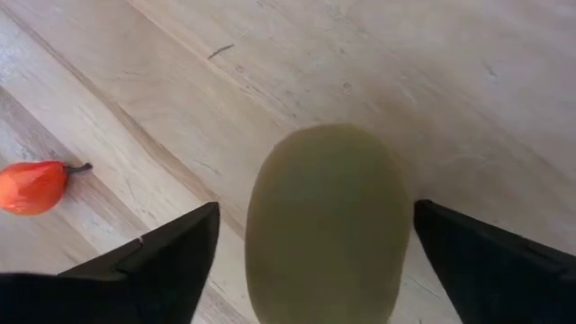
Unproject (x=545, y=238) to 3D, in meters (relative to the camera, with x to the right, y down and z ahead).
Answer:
(0.084, 0.025, 0.095)

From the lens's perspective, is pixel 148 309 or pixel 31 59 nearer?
pixel 148 309

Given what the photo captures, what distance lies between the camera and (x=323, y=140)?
110 millimetres

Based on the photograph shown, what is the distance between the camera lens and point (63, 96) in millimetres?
163

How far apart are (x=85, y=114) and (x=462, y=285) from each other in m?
0.191

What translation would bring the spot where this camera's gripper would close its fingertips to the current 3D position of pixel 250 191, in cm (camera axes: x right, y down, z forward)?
(-2.8, -0.6, 2.2)

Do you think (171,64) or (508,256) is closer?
(508,256)

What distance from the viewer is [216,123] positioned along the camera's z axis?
0.425ft

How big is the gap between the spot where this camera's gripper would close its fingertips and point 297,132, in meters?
0.033

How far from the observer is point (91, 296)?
4.8 centimetres

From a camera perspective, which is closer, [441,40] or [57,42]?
[441,40]

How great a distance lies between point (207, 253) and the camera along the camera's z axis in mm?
94

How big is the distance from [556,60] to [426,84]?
0.113 ft

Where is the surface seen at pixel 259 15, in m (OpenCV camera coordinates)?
(-0.012, -0.057, 0.111)

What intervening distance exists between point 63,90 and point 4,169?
5.2cm

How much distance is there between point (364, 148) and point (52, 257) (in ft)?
0.749

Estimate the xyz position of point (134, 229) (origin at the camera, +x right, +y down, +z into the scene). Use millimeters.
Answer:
(-89, 37, 166)

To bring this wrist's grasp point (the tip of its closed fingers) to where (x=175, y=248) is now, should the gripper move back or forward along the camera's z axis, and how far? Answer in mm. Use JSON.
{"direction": "back", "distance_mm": 35}

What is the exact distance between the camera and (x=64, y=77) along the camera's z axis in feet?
0.523

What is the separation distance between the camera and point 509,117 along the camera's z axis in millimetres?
91

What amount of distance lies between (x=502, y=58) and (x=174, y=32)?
0.410 ft

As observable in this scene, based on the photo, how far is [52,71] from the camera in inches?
6.35

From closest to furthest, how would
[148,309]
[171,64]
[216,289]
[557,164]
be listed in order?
[148,309] < [557,164] < [171,64] < [216,289]

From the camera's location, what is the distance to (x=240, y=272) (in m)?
0.145

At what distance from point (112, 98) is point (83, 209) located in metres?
0.076

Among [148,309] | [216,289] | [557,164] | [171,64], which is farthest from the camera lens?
[216,289]

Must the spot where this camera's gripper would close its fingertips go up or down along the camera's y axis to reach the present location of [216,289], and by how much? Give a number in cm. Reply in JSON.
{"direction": "down", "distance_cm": 4.8}
